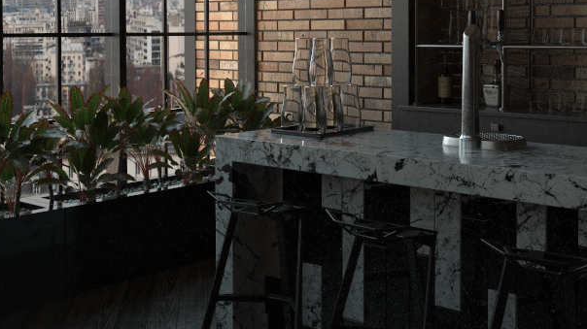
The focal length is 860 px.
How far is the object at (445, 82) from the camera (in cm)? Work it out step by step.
Opposite edges: (444, 54), (443, 104)
True span ≈ 30.3 cm
Apparent span = √((444 − 443)² + (104 − 54)²) = 50 px
Depth = focal length × true span ÷ apparent span = 860 × 30.3 ÷ 50 = 521.2 cm
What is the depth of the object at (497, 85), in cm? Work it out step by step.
Opposite edges: (497, 58), (491, 107)
True span ≈ 29.1 cm
Apparent span = √((497 − 491)² + (107 − 58)²) = 49 px
Depth = focal length × true span ÷ apparent span = 860 × 29.1 ÷ 49 = 510.7 cm
